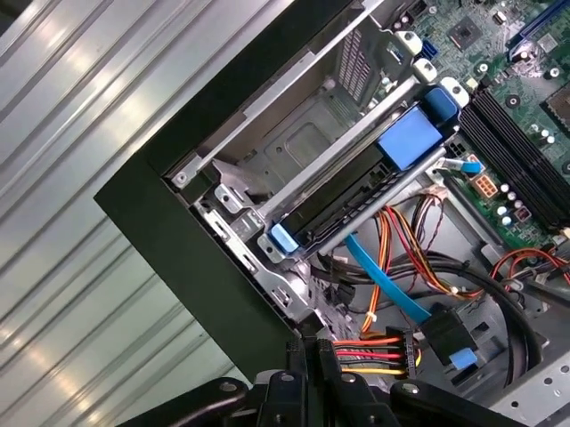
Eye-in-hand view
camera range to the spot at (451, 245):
32.9 cm
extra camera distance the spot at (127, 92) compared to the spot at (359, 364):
19.0 cm
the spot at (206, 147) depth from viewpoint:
18.0 cm
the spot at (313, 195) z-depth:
19.1 cm
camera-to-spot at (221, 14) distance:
34.4 cm
